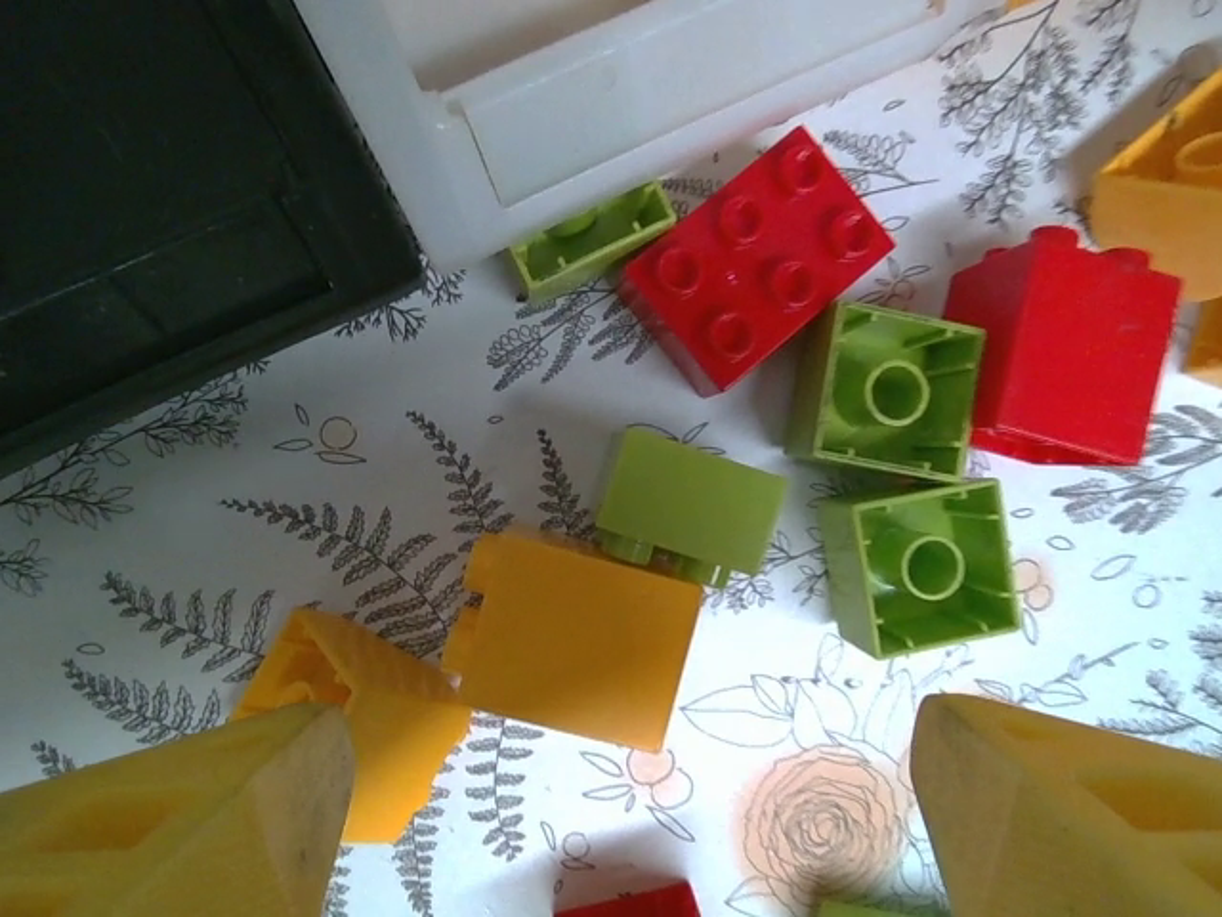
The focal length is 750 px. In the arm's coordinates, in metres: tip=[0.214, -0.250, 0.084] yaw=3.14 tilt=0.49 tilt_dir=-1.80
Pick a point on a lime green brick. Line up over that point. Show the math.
Lime green brick: pixel (680, 501)
Where the gripper would land: (603, 657)
Gap right in the image ≈ 0.014 m
Gap up in the image ≈ 0.028 m
Image right, in the arm's axes = (cos(yaw), sin(yaw)) = (cos(3.14), sin(3.14)) = (-1.000, 0.002)
Image up, in the arm's axes = (-sin(yaw), cos(yaw)) = (-0.002, -1.000)
Move = gap right × image right + gap up × image up = 0.014 × (-1.000, 0.002) + 0.028 × (-0.002, -1.000) = (-0.014, -0.028) m
Target = tip + move = (0.214, -0.250) + (-0.014, -0.028) = (0.200, -0.278) m
Length of the move = √((-0.014)² + (-0.028)²) = 0.031 m
Lined up already (within 0.02 m)? 0.031 ≥ 0.02, so no
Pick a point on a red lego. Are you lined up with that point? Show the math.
Red lego: pixel (783, 239)
Where the gripper would land: (603, 657)
Gap right in the image ≈ 0.038 m
Gap up in the image ≈ 0.079 m
Image right, in the arm's axes = (cos(yaw), sin(yaw)) = (cos(3.14), sin(3.14)) = (-1.000, 0.002)
Image up, in the arm's axes = (-sin(yaw), cos(yaw)) = (-0.002, -1.000)
Move = gap right × image right + gap up × image up = 0.038 × (-1.000, 0.002) + 0.079 × (-0.002, -1.000) = (-0.038, -0.079) m
Target = tip + move = (0.214, -0.250) + (-0.038, -0.079) = (0.176, -0.329) m
Length of the move = √((-0.038)² + (-0.079)²) = 0.088 m
Lined up (within 0.02 m)? 0.088 ≥ 0.02, so no
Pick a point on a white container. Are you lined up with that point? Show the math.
White container: pixel (506, 113)
Where the gripper would land: (603, 657)
Gap right in the image ≈ -0.015 m
Gap up in the image ≈ 0.091 m
Image right, in the arm's axes = (cos(yaw), sin(yaw)) = (cos(3.14), sin(3.14)) = (-1.000, 0.002)
Image up, in the arm's axes = (-sin(yaw), cos(yaw)) = (-0.002, -1.000)
Move = gap right × image right + gap up × image up = -0.015 × (-1.000, 0.002) + 0.091 × (-0.002, -1.000) = (0.015, -0.091) m
Target = tip + move = (0.214, -0.250) + (0.015, -0.091) = (0.229, -0.341) m
Length of the move = √(0.015² + (-0.091)²) = 0.092 m
Lined up (within 0.02 m)? 0.092 ≥ 0.02, so no
